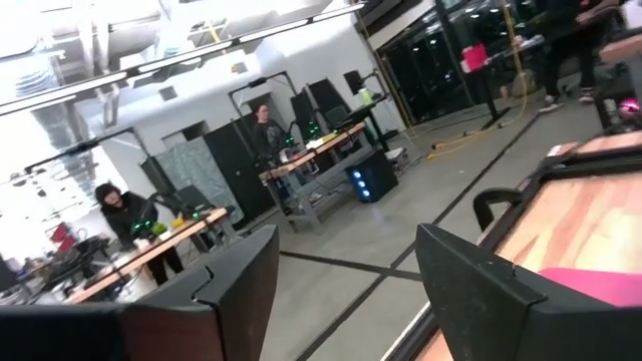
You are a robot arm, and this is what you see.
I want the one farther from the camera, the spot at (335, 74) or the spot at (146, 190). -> The spot at (335, 74), I'd say.
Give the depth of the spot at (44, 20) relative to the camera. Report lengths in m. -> About 2.97 m.
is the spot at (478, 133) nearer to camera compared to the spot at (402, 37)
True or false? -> True.
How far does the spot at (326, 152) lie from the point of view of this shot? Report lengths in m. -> Roughly 3.94 m from the viewpoint.
